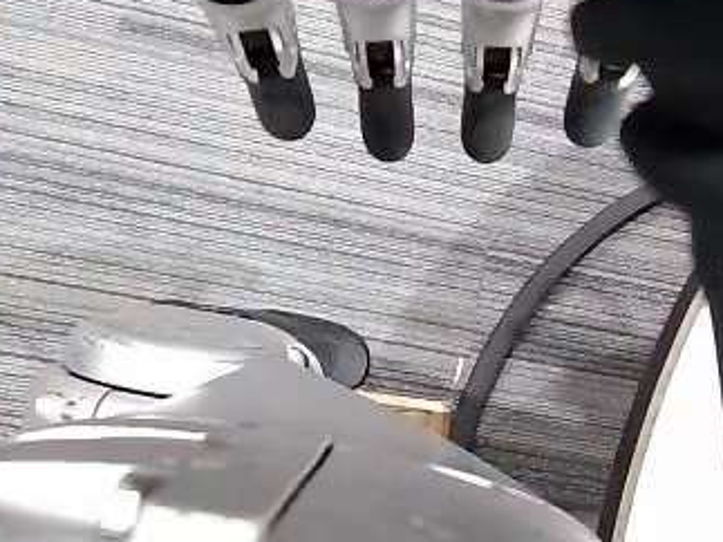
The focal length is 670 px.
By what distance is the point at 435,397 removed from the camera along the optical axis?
1.886 ft

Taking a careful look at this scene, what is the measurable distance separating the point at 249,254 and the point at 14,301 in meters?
0.195

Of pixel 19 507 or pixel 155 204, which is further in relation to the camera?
pixel 155 204

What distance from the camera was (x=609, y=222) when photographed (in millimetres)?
565

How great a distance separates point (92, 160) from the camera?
620 mm

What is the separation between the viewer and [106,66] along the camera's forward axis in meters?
0.631

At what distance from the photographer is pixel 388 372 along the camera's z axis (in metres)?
0.581

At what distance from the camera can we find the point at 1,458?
11.8cm

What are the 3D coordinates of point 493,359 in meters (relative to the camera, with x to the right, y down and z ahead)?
(0.114, 0.076, 0.569)

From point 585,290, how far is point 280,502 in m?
0.515

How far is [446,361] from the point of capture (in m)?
0.577

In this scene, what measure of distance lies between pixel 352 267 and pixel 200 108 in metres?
0.189

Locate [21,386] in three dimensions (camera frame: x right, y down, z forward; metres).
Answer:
(-0.278, 0.098, 0.605)

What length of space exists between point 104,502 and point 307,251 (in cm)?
50.3

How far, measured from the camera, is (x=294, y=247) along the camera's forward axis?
1.974 feet

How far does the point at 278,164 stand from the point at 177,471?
520 mm

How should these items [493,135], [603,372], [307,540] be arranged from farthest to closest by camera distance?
[603,372] > [493,135] > [307,540]

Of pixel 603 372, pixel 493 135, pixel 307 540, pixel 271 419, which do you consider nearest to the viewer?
pixel 307 540

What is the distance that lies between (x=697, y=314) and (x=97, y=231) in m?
0.510

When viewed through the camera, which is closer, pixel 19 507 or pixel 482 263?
pixel 19 507

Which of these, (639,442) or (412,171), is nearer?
(639,442)

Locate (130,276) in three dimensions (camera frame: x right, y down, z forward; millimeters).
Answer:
(-191, 6, 607)

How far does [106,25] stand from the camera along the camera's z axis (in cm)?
63.3
